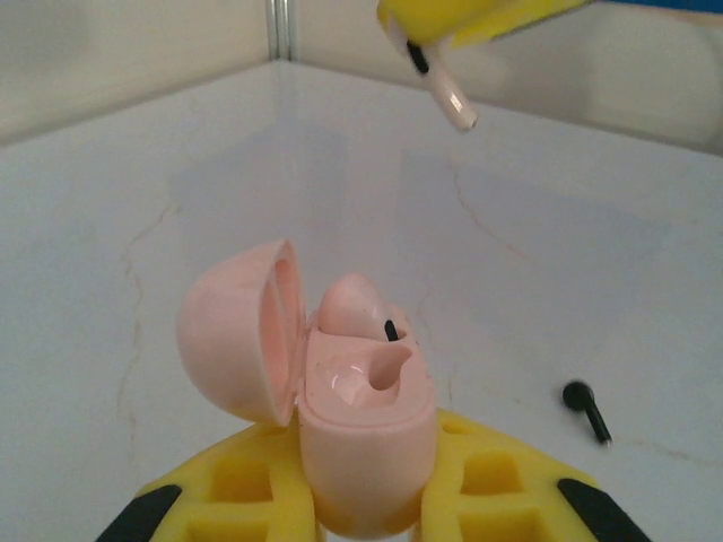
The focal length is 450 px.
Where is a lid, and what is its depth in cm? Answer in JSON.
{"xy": [242, 316], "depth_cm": 6.0}
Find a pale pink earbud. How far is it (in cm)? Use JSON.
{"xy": [353, 309], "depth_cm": 8.0}
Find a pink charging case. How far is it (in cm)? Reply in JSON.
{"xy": [254, 356], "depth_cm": 5.9}
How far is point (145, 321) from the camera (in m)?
0.26
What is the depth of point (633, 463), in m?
0.20
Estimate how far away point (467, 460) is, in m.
0.07
